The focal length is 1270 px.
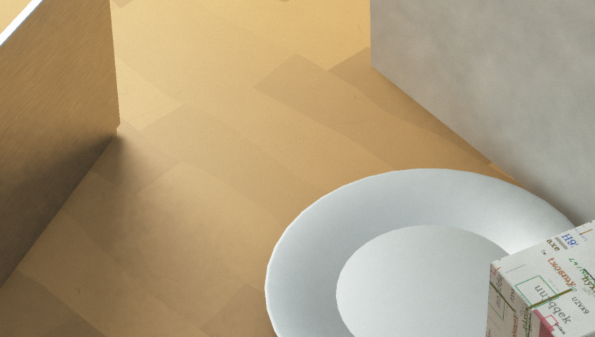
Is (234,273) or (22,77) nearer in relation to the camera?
(22,77)

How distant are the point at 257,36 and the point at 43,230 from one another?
31.8 cm

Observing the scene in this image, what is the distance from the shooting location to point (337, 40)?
124.8cm

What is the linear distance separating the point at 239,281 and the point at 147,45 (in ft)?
1.113

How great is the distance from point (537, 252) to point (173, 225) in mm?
414

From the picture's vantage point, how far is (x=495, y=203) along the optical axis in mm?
1046

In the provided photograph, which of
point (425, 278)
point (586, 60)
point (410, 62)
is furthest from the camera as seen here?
point (410, 62)

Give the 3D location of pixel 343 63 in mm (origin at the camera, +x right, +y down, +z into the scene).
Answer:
(44, -101, 1219)

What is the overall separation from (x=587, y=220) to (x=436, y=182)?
129 millimetres

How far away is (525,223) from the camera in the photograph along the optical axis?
1.027 metres

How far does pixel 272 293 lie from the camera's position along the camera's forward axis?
3.210 ft

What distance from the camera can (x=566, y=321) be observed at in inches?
27.15

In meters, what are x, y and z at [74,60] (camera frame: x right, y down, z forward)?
(-0.181, -0.088, 1.028)

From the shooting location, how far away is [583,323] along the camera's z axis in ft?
2.257

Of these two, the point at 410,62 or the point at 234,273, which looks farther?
the point at 410,62

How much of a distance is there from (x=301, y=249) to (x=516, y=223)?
17.6 centimetres

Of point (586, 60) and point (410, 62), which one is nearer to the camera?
point (586, 60)

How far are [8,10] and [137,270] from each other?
0.417 metres

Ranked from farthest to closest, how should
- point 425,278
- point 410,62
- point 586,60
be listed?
1. point 410,62
2. point 425,278
3. point 586,60

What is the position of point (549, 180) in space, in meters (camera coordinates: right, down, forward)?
(0.206, 0.010, 1.040)

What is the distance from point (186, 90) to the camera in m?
1.201

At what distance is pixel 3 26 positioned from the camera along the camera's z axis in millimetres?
1296

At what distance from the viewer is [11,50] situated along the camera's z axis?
3.038ft
